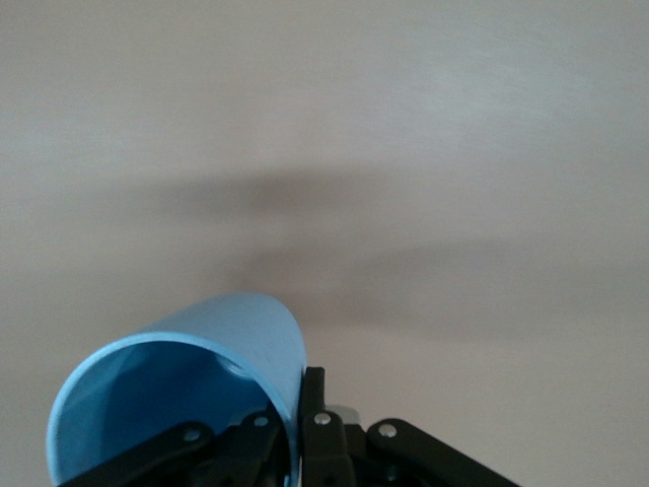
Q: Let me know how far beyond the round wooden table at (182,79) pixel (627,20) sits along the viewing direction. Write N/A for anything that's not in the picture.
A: N/A
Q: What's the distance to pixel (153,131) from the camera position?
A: 0.264 metres
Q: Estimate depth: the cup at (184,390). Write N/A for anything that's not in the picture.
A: 0.185 metres
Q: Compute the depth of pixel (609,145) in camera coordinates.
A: 0.233 metres
